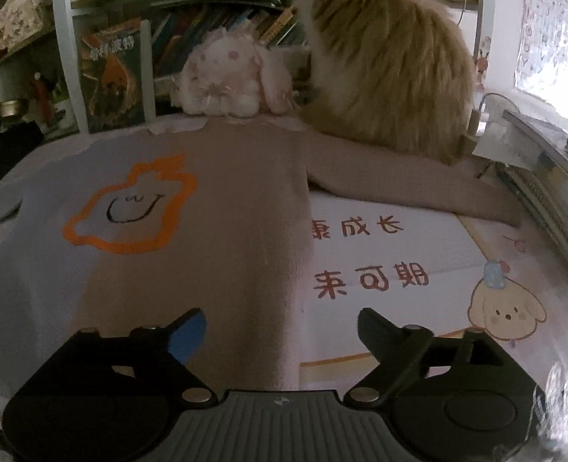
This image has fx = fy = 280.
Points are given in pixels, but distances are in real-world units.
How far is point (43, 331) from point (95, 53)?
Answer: 55.2 centimetres
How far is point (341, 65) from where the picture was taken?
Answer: 34.2 centimetres
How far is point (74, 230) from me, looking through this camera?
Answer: 23.9 centimetres
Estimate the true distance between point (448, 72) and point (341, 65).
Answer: 14.7 centimetres
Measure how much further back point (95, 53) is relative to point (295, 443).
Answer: 36.4 centimetres
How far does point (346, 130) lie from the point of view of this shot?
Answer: 38.5 centimetres
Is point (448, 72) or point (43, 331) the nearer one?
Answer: point (43, 331)
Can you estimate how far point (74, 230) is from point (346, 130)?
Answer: 36.9 centimetres
